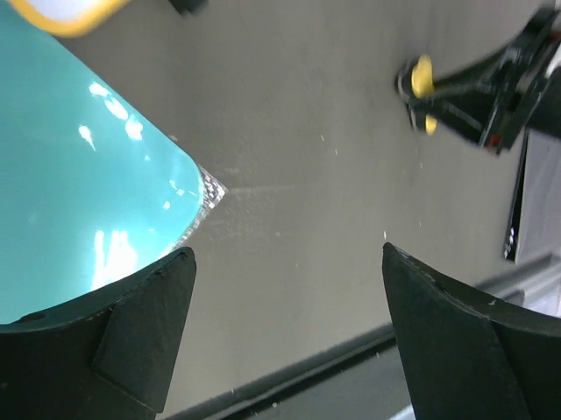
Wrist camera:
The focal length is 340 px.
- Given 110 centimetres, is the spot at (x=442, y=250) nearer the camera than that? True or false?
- true
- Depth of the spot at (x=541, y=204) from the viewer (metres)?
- 0.561 metres
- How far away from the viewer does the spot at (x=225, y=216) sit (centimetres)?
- 26.8 centimetres
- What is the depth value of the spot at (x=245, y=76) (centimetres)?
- 25.1 centimetres
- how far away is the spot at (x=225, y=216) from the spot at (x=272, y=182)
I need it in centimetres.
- 4.8 centimetres
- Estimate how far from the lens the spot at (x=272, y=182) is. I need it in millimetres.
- 284 millimetres
